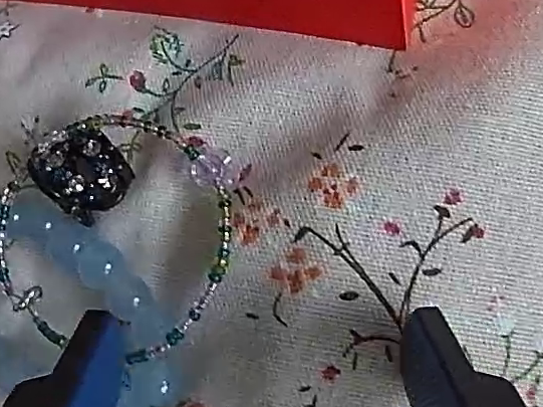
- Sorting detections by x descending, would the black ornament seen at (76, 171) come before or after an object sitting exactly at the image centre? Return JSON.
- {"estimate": "after"}
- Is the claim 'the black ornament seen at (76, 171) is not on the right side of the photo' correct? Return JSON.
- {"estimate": "yes"}
